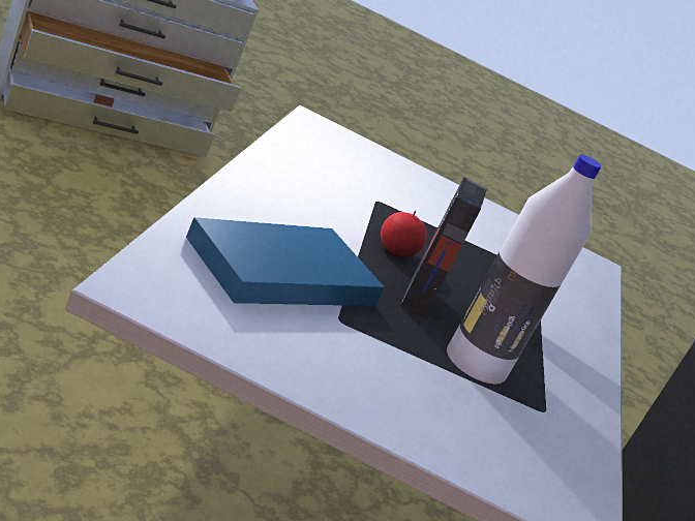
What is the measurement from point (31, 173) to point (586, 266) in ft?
5.041

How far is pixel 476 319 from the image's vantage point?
53.46 inches

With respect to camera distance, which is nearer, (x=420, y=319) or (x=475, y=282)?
(x=420, y=319)

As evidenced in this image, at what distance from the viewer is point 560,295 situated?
1.731m

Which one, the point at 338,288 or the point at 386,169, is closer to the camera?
the point at 338,288

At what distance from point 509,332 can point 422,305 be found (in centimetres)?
15.6

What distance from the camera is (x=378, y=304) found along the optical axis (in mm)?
1441

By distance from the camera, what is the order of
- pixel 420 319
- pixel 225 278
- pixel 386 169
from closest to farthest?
pixel 225 278
pixel 420 319
pixel 386 169

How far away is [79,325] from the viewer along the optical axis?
2.295 m

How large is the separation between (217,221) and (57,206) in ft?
4.648

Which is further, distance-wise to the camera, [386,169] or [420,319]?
[386,169]

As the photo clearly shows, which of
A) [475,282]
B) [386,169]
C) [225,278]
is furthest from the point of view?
[386,169]

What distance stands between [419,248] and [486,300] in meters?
0.255

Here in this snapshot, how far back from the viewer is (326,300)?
1.374 meters

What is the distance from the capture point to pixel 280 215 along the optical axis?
5.110ft

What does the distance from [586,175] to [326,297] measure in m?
0.360

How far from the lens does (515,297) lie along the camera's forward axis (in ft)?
4.334

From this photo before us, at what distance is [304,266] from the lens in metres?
1.377

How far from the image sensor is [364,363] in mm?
1296

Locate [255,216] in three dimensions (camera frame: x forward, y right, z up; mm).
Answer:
(1521, -129, 62)

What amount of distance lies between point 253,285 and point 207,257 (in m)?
0.086

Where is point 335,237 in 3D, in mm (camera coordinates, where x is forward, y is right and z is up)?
(1490, -16, 32)

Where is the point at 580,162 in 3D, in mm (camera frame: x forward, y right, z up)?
(1276, 279, 117)
